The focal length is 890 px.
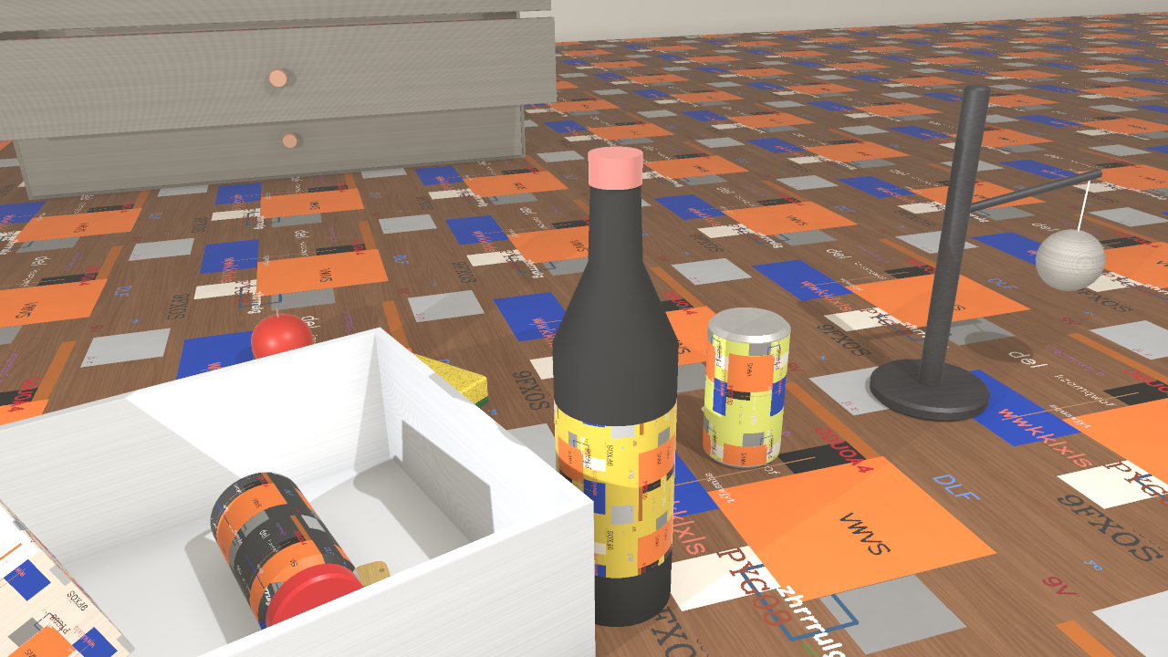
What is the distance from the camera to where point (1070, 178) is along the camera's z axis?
0.780 metres

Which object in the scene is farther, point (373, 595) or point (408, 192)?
point (408, 192)

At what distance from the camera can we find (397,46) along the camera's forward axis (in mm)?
1372

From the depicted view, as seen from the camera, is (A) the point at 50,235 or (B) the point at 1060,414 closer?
(B) the point at 1060,414

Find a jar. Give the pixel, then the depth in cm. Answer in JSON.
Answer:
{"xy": [279, 548], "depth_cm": 54.8}

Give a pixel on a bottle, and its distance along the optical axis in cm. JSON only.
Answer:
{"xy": [620, 399], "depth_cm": 50.6}

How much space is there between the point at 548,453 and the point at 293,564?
10.87 inches

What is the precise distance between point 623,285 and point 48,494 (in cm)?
42.9

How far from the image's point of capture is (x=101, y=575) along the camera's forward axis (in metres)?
0.624

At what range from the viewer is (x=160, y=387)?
24.84 inches

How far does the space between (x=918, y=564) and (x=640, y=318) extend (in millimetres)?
296

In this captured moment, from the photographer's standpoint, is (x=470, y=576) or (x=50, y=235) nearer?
(x=470, y=576)

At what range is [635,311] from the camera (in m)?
0.500

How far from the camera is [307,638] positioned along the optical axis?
415 mm

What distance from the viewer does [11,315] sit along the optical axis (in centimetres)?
106.8

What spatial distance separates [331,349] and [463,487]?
16.0 centimetres

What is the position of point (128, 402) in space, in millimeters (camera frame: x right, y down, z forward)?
(-319, 52, 620)

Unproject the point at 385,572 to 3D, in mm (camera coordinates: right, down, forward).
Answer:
(-138, 170, 617)

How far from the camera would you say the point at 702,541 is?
0.654m
